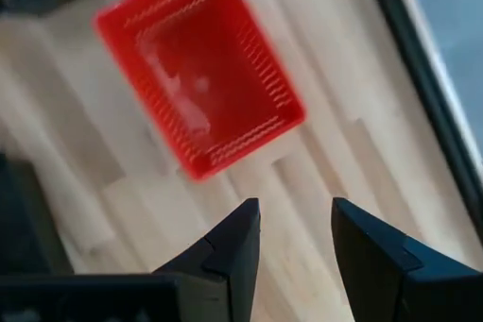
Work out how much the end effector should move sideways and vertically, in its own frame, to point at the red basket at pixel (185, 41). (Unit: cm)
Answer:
left: 9.5 centimeters, then up: 5.8 centimeters
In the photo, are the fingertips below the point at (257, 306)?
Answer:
no
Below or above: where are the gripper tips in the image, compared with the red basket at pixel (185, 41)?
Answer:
below
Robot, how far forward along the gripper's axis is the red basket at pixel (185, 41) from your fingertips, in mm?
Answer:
about 229 millimeters
